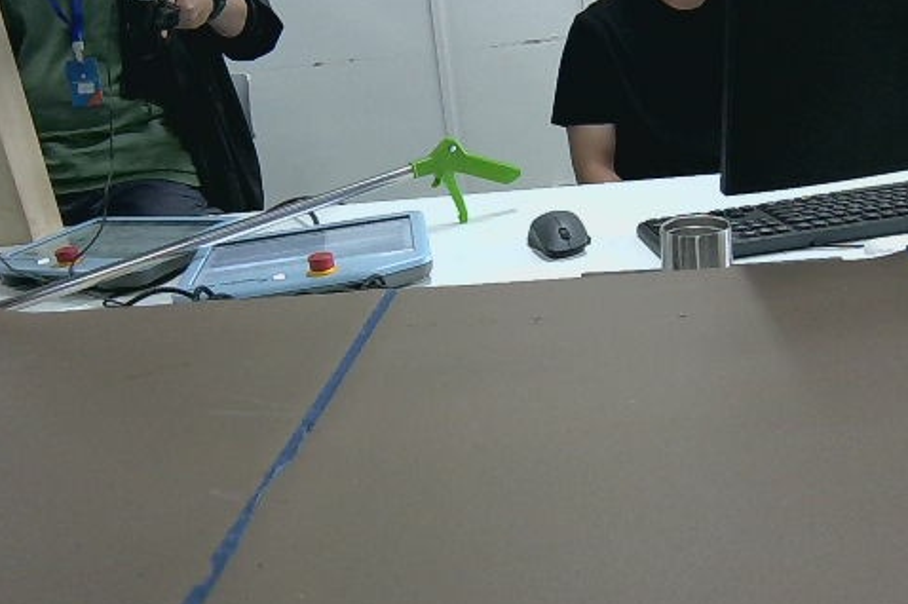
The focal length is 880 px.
Pulled directly away from the camera, would the mouse at (559, 234) lead the way ahead of the cup at (694, 240)?
Options: yes | no
yes
Which statement about distance from the camera is false: the cup at (694, 240) is nearer or the mouse at (559, 234) is nearer?
Options: the mouse is nearer | the cup is nearer
the mouse is nearer
